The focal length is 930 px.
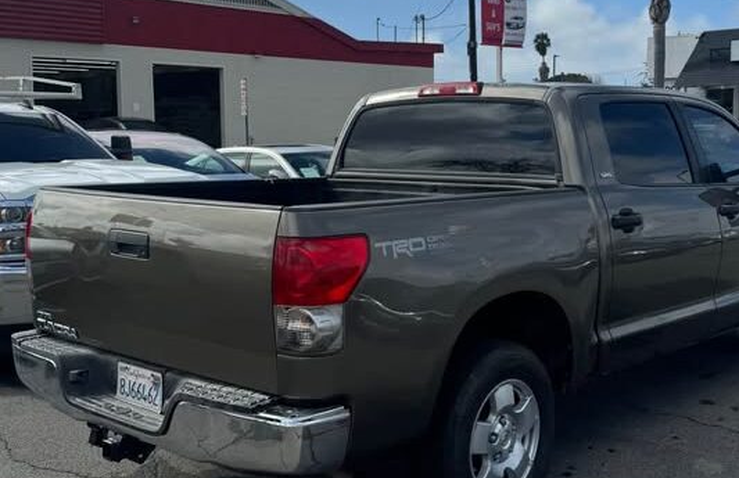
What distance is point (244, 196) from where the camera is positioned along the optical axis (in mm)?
5466

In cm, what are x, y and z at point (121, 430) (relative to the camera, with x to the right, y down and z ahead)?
(-97, 75, 373)

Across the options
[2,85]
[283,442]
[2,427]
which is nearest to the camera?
[283,442]

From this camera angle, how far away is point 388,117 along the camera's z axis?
5389 millimetres

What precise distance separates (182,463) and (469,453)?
5.70 ft

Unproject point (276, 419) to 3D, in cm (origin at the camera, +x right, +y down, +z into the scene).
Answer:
(-32, 61, 323)

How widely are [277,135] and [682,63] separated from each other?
20183 mm

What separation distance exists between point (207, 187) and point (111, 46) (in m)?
19.9

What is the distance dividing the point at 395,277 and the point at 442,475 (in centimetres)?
85

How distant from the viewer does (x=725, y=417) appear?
5.32 m

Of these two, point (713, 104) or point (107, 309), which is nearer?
point (107, 309)

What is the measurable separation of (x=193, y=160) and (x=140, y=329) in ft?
23.1

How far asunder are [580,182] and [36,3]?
20.3 m

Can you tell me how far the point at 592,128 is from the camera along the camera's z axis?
4616 millimetres

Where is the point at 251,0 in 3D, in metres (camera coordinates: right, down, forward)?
(-3.63, -7.37, 28.92)

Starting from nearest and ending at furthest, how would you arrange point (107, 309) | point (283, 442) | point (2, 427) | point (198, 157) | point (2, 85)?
1. point (283, 442)
2. point (107, 309)
3. point (2, 427)
4. point (198, 157)
5. point (2, 85)

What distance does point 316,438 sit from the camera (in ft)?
10.5

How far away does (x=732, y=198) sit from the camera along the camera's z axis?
5.44 m

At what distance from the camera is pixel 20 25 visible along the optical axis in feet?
71.6

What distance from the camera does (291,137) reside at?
28.1 meters

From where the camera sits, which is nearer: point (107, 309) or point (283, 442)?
point (283, 442)

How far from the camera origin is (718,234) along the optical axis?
17.2 feet
